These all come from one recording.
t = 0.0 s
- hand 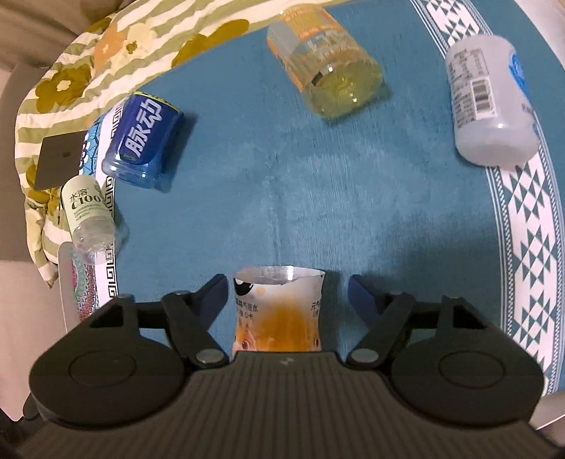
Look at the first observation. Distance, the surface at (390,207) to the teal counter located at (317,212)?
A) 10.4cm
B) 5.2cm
B)
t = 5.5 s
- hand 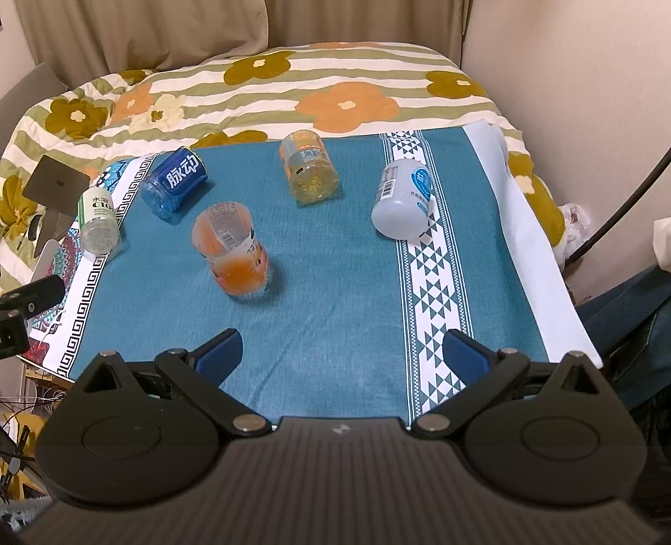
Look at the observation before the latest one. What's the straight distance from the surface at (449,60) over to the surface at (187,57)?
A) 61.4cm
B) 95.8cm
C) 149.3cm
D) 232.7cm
A)
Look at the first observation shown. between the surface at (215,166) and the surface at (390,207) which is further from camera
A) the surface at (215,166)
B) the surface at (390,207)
A)
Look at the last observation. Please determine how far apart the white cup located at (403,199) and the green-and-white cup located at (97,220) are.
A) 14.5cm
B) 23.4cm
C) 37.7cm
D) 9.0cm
C)
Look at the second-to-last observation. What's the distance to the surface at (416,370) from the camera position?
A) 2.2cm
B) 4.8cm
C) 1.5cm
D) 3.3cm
B)
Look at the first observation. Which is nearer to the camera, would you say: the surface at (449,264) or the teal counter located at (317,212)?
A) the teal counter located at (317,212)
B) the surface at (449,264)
B)
